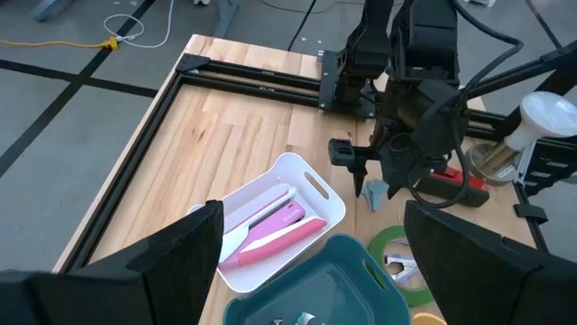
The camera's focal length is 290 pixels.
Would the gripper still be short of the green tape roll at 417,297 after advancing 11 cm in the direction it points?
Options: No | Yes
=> Yes
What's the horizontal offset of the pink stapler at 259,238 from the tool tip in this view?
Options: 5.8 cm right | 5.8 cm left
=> 5.8 cm left
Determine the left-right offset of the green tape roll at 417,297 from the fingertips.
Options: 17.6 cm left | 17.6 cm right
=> 17.6 cm right
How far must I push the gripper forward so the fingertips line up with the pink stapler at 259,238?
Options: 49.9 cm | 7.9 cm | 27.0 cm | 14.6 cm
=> 27.0 cm
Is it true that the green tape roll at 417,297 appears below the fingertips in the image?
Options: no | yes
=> yes
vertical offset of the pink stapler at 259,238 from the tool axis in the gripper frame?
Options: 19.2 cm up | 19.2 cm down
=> 19.2 cm down
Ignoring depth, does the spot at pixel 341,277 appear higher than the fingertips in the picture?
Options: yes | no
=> no
